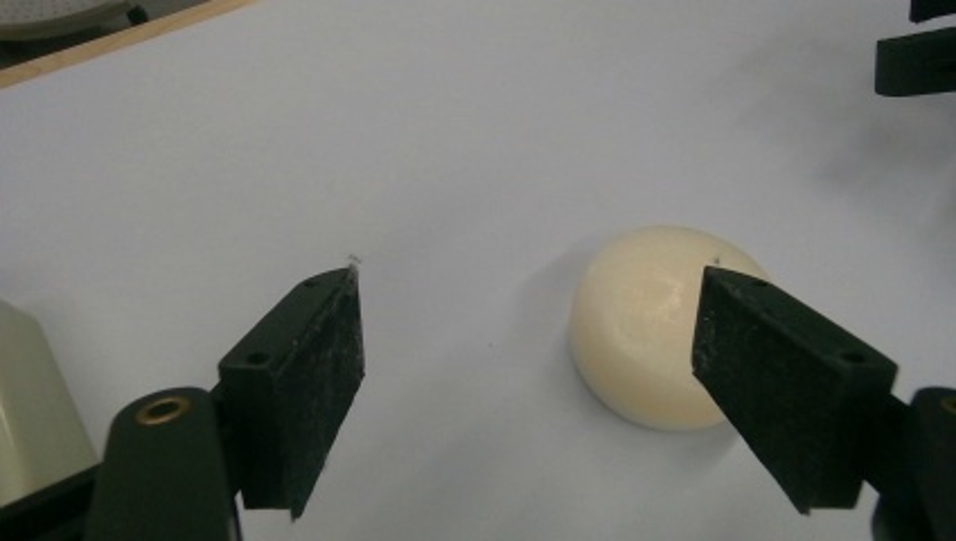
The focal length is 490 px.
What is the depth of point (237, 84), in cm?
28.4
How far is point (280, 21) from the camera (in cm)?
32.7
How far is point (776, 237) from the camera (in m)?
0.21
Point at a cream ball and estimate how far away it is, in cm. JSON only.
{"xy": [639, 287], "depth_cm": 15.1}
